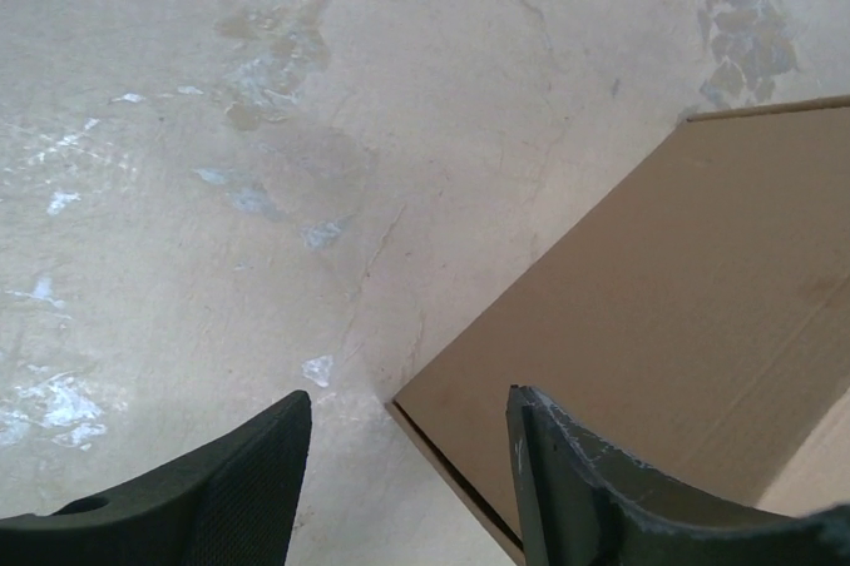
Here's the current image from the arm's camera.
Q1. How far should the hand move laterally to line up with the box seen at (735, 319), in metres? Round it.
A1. 0.12 m to the right

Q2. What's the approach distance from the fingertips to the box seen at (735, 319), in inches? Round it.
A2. 2 in

